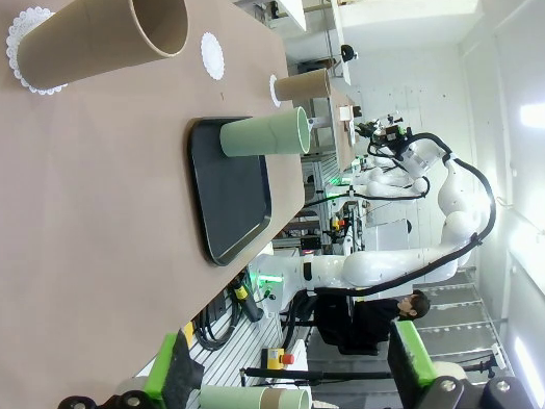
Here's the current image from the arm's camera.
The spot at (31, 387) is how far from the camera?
0.275 m
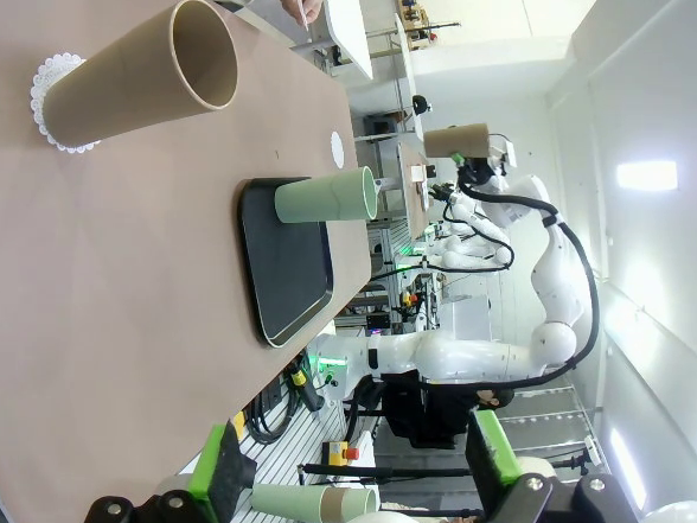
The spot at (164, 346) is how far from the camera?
0.421 m
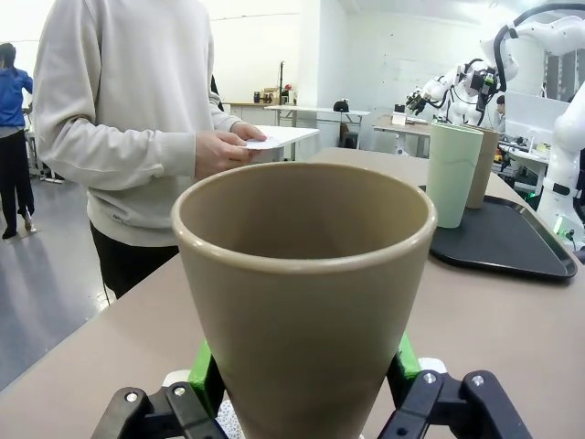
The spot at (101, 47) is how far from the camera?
0.430 m
